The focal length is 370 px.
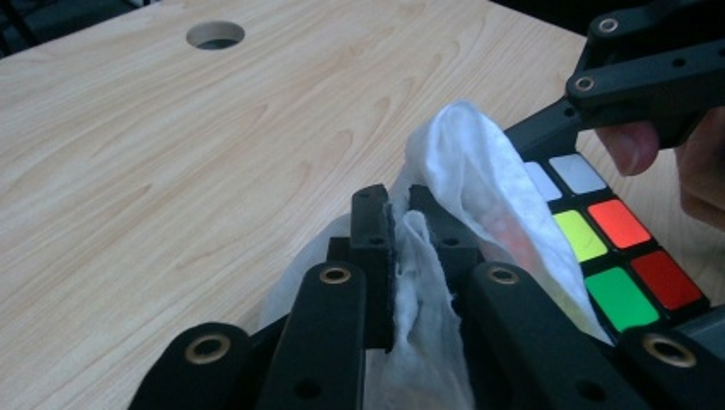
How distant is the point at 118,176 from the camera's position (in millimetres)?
223

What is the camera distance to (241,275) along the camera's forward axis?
190 mm

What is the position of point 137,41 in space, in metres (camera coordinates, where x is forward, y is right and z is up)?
(0.312, -0.191, 0.139)

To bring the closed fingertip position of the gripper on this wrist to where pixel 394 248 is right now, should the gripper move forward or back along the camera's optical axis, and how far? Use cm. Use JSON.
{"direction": "back", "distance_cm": 2.5}

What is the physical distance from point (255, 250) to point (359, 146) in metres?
0.101

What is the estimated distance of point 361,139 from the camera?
25.8 centimetres

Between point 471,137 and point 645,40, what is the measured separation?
10.8 centimetres

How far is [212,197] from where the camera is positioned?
219 mm

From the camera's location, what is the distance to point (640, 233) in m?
0.140

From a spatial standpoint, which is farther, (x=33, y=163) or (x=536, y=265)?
(x=33, y=163)

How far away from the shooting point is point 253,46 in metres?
0.319

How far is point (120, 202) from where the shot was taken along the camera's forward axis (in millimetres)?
212

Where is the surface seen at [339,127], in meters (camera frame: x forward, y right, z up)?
(0.265, -0.017, 0.056)

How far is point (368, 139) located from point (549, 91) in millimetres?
170

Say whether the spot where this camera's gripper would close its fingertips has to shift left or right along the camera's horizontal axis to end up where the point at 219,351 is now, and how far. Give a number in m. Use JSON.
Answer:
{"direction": "left", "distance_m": 0.033}

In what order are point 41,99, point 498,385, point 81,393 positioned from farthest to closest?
1. point 41,99
2. point 81,393
3. point 498,385

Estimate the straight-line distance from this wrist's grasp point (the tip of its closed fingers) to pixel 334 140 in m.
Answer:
0.154

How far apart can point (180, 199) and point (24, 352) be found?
97 mm

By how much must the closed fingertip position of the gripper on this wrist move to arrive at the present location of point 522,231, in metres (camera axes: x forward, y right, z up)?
(-0.022, 0.030, 0.001)

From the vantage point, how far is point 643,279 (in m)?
0.129

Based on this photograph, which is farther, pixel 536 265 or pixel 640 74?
pixel 640 74

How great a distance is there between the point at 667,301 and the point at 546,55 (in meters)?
0.291

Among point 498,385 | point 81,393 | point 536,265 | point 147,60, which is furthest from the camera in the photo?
point 147,60

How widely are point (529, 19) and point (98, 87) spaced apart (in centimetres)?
40.5

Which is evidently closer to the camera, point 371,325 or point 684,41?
point 371,325

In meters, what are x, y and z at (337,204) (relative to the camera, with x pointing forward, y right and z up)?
(0.223, -0.015, 0.001)

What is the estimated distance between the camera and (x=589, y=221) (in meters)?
0.142
